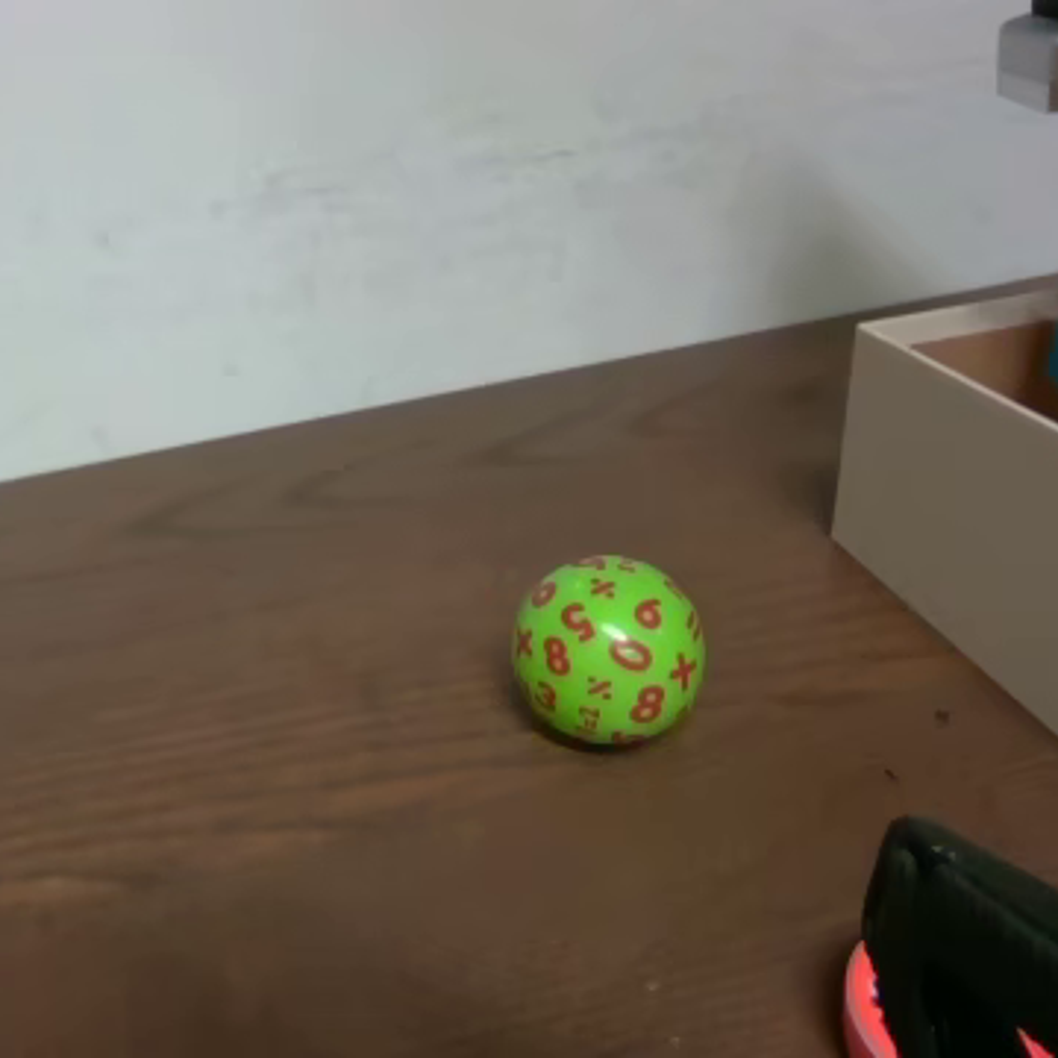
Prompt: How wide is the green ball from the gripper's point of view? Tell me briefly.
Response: From the image, the width of the green ball is estimated at 63 mm.

